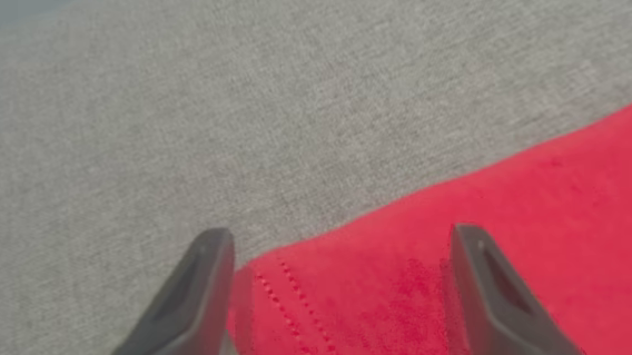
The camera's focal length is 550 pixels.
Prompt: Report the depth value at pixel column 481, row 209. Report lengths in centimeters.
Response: That's 13.1 cm.

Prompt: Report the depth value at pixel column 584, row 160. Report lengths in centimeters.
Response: That's 13.2 cm.

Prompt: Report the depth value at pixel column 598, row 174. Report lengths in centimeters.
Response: That's 12.9 cm.

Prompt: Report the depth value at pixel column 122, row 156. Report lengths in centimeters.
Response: That's 16.4 cm.

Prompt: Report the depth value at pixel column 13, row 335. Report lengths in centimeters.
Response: That's 14.2 cm.

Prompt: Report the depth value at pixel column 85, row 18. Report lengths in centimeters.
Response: That's 20.2 cm.

